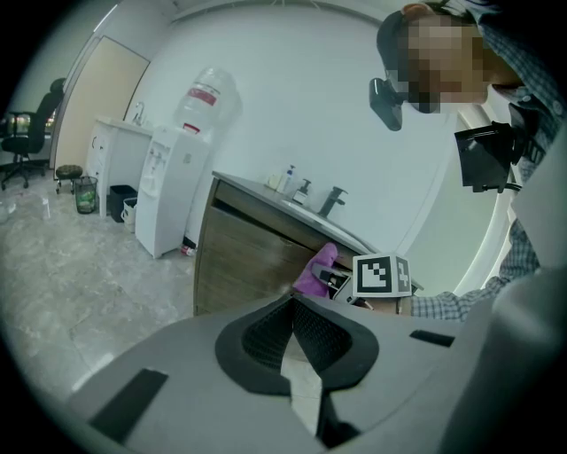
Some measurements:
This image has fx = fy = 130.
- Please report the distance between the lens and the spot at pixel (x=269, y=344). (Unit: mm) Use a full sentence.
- The estimated depth of the spot at pixel (x=269, y=344) from the camera is 73 millimetres.
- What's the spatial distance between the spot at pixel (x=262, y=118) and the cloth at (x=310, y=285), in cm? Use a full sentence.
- The cloth at (x=310, y=285) lies at a distance from the spot at pixel (x=262, y=118) of about 95.4 centimetres.
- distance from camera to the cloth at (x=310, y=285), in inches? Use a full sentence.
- In camera coordinates, the cloth at (x=310, y=285) has a depth of 11.8 inches.
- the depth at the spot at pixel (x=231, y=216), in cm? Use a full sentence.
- The camera sees the spot at pixel (x=231, y=216) at a depth of 36.2 centimetres.
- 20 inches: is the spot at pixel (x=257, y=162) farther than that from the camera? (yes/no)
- yes
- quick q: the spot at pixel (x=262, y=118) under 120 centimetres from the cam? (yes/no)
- yes
